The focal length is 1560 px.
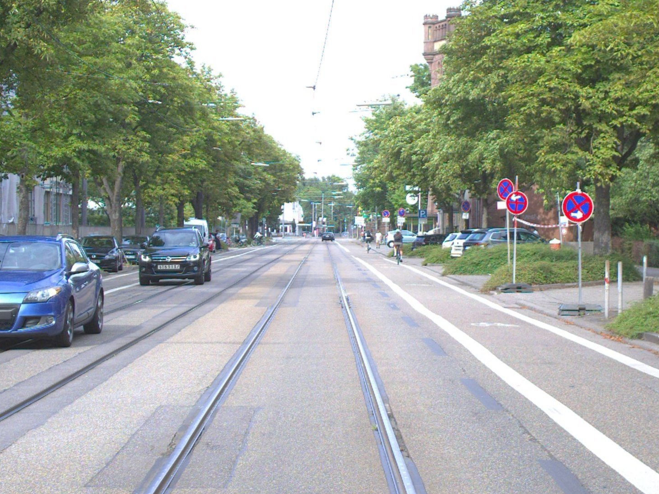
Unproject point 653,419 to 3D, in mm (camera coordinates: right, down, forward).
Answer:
(2696, 1425, 12984)

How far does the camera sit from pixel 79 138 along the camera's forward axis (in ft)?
180

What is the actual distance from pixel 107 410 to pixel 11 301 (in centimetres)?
740

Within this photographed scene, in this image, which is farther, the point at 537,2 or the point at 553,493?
the point at 537,2

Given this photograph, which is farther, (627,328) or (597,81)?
(597,81)

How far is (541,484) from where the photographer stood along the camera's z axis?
9561 mm

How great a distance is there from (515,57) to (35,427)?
32919 mm

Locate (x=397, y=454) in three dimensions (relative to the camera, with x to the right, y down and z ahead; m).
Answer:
(0.47, 1.42, 10.72)

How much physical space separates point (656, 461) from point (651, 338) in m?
12.2

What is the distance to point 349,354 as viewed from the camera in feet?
62.5

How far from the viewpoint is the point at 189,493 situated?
906 cm

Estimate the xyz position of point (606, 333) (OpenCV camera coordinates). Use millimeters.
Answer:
(4417, 1367, 24885)

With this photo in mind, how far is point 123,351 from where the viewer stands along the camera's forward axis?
19.5 meters

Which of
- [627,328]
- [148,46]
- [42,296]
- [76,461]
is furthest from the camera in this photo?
[148,46]

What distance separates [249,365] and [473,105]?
52.8m

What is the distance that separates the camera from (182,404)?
1351cm

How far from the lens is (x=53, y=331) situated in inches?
795

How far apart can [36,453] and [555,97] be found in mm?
31946

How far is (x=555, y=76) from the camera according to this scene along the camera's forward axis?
4116 cm

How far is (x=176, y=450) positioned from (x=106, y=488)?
1.58m

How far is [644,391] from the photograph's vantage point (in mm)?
15405

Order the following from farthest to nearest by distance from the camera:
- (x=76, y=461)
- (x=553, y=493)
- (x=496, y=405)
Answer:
1. (x=496, y=405)
2. (x=76, y=461)
3. (x=553, y=493)

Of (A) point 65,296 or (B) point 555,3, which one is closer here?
(A) point 65,296
